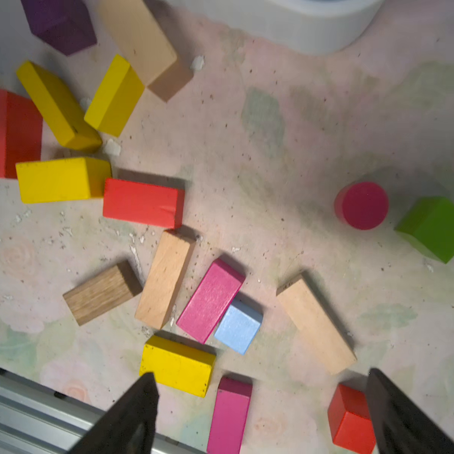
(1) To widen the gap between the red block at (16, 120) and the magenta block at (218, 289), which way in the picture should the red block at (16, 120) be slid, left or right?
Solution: left
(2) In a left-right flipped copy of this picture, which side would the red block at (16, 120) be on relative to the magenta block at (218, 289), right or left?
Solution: right
